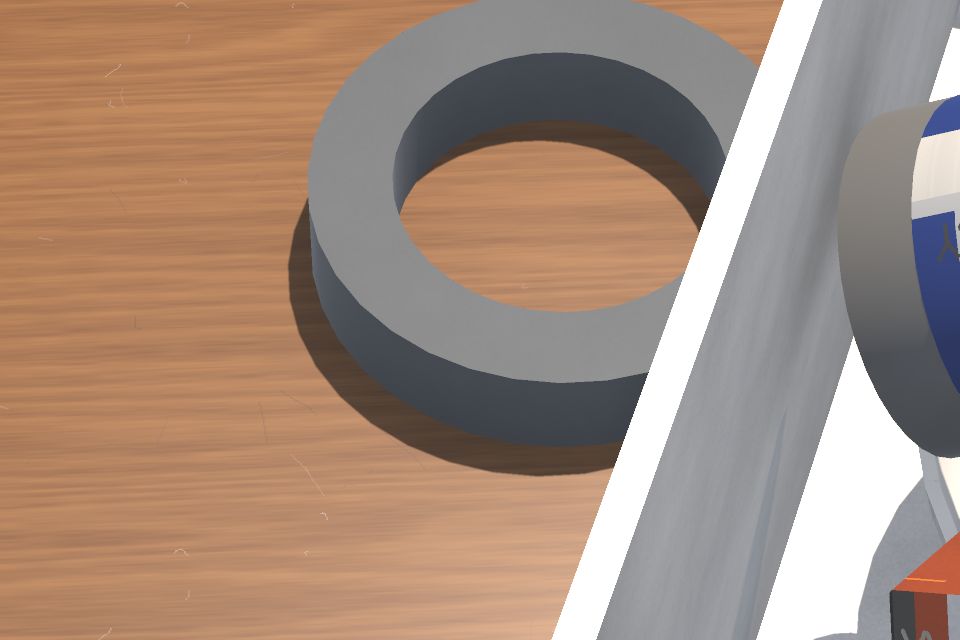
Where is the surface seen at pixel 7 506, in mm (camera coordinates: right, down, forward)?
(-103, 41, 734)

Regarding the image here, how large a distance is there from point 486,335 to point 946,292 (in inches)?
6.48

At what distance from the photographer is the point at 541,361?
28.69 inches

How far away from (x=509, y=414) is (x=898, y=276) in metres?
0.160

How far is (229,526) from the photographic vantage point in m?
0.731

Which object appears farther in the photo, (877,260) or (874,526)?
(874,526)

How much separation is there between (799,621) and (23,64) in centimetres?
23.9

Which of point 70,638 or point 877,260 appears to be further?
point 70,638

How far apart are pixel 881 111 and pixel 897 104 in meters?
0.035

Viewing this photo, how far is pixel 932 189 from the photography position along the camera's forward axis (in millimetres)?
594

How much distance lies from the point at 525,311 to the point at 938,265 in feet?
0.536

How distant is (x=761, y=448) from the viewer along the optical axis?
0.616m

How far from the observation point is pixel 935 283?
0.590 m

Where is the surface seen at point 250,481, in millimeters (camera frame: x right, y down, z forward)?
(-50, 35, 739)

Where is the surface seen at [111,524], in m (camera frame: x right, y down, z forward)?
(-0.080, 0.044, 0.732)

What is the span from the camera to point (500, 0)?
79.3cm

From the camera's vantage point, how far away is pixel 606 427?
0.740 metres

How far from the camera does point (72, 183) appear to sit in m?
0.790

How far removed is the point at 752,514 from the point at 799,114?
11.7 centimetres

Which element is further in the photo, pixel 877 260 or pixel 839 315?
pixel 839 315

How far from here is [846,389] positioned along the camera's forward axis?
75.1cm
